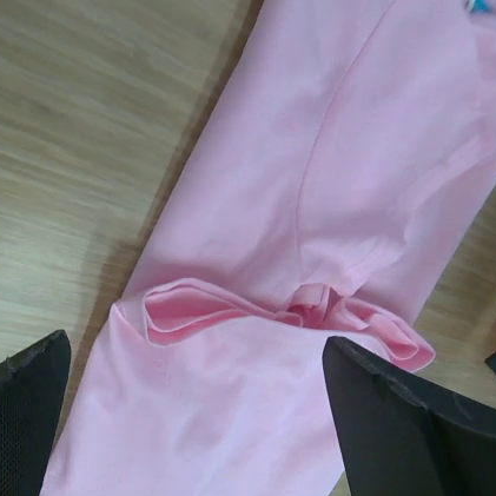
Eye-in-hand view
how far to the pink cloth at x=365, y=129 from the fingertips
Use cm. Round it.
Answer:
19
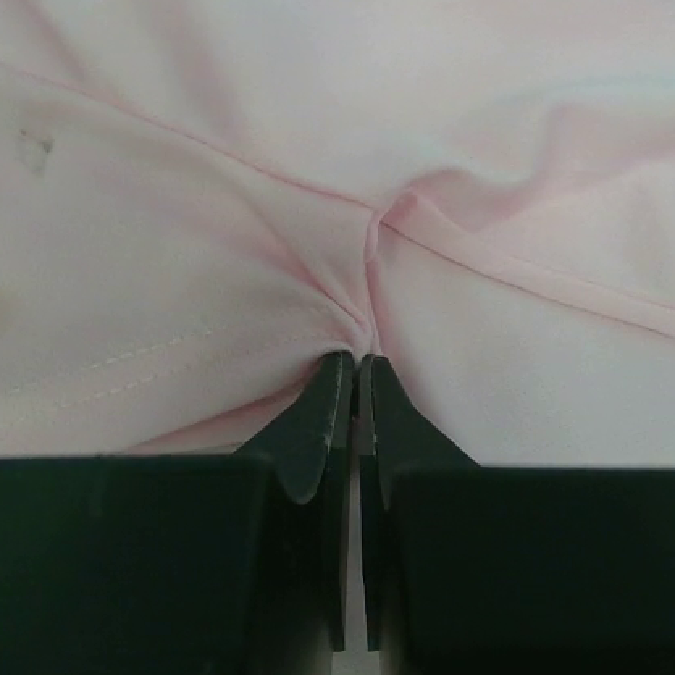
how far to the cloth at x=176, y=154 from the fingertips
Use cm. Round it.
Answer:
7
